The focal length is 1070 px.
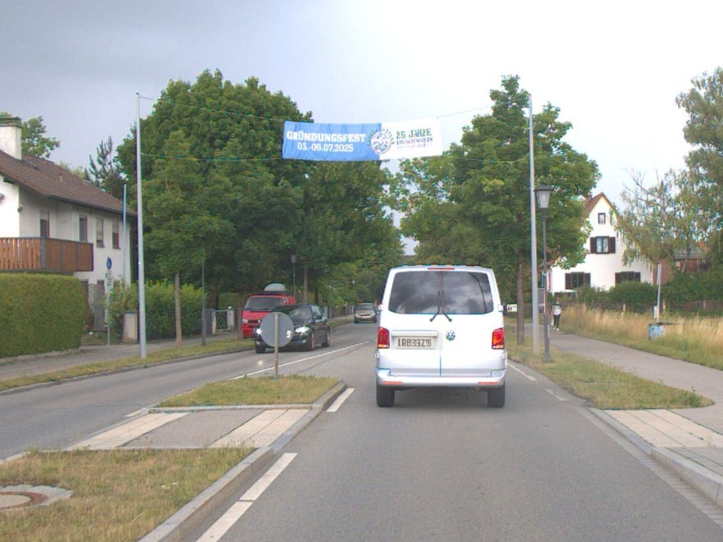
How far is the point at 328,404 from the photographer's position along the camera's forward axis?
15329 mm

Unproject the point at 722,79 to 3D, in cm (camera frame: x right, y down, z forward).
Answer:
(2636, -1336, 7673)

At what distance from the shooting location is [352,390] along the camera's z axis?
59.7 ft

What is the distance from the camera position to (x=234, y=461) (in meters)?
9.54

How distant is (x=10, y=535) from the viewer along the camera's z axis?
23.0 ft

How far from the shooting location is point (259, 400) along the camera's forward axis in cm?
1525

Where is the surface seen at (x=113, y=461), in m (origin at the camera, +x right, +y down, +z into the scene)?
(-2.28, 1.68, 10.05)

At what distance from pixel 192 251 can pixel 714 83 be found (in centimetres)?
5493

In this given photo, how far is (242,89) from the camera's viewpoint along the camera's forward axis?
57.0 m

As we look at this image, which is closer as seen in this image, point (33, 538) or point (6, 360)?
point (33, 538)

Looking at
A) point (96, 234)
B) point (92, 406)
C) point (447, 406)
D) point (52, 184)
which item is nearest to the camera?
point (447, 406)

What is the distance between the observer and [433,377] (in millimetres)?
14349

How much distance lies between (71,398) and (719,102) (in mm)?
65325

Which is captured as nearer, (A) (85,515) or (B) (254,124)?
(A) (85,515)

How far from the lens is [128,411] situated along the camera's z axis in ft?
51.7

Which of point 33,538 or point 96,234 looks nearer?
point 33,538

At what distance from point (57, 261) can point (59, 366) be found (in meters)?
17.2

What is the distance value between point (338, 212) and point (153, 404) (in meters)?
42.6

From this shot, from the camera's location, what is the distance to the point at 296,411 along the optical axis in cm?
1468

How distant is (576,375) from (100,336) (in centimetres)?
2700

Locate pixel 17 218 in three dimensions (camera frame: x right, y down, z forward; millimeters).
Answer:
(-13707, -1996, 44167)

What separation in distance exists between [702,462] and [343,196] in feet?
162

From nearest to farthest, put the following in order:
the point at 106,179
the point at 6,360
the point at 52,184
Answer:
1. the point at 6,360
2. the point at 52,184
3. the point at 106,179
